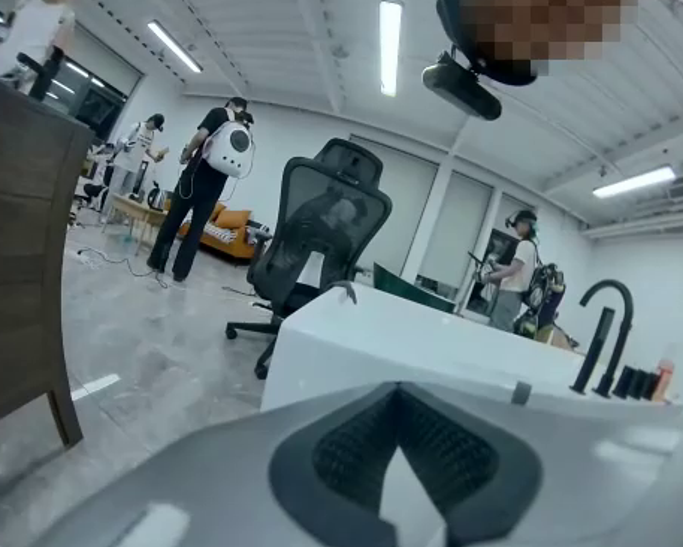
Q: Straight-line distance, the spot at pixel (290, 91) to the black office chair at pixel (319, 239)? Reply in plain English.
A: It comes to 3.60 meters.
Q: please estimate depth for the spot at pixel (484, 224)
Reply in plain English.
A: Close to 3.00 meters.
Q: The black office chair at pixel (319, 239) vs the spot at pixel (345, 127), which is nearer the lens? Reply in plain English.
A: The nearer one is the black office chair at pixel (319, 239).
Q: From the camera, how far is the spot at pixel (334, 123)? Reply in plain English.
A: 3.30 meters or so.
Q: How far is the spot at pixel (447, 138) from the spot at pixel (334, 123)? Reply in plain English.
A: Straight line: 1.83 meters.
Q: Looking from the camera, how much further away is the spot at pixel (266, 189) than the spot at pixel (447, 138)? Reply in plain English.
A: by 0.69 meters
